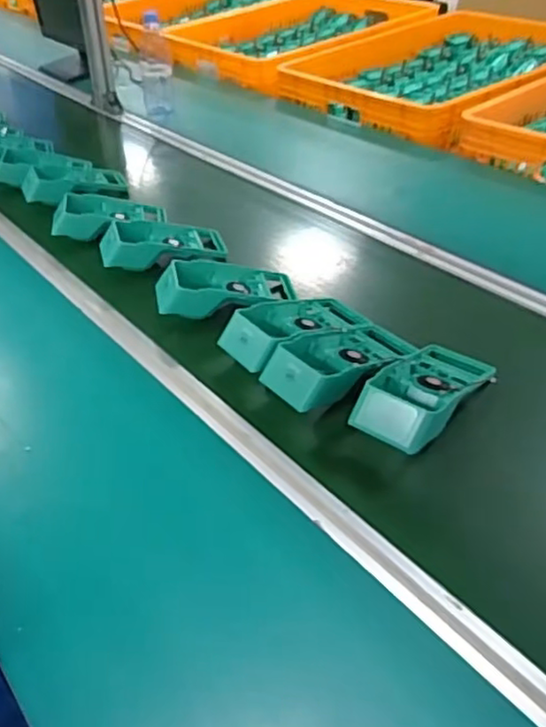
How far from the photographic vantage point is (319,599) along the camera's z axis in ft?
1.84

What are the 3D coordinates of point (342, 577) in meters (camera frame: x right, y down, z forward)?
(0.060, 0.196, 0.565)

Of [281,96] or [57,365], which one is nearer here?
[57,365]

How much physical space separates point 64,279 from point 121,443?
38.2cm

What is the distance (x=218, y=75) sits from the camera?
74.13 inches

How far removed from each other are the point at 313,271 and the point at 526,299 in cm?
36.0

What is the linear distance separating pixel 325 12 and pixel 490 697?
239.3 cm

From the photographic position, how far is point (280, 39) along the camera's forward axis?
231.0cm

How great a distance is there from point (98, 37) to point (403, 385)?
1284mm

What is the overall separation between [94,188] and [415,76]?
1058 millimetres

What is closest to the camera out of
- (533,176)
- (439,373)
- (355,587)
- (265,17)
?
(355,587)

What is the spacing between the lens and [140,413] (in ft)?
2.40

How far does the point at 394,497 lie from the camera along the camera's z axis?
2.137 ft

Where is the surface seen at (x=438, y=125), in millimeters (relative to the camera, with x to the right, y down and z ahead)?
(322, -474, 1435)

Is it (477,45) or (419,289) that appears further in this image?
(477,45)

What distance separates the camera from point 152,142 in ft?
5.47

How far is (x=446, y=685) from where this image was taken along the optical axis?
1.610 ft

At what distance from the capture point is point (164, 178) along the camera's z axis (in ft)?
5.45

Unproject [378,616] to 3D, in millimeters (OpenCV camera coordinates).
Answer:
(86, 218, 535)

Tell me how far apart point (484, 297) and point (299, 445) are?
1.314ft

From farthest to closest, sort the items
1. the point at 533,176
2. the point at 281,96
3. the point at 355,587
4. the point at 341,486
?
the point at 281,96, the point at 533,176, the point at 341,486, the point at 355,587

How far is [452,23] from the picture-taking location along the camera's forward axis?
2.12m

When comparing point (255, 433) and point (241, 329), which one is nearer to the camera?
point (255, 433)
